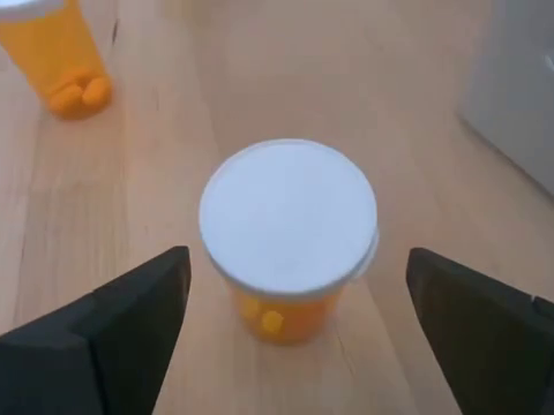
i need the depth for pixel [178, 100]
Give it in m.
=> 0.209 metres
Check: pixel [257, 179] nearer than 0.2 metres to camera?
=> yes
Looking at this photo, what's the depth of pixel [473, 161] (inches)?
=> 7.3 inches
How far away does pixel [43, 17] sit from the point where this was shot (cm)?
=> 16.1 centimetres
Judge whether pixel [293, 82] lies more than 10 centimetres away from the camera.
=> yes
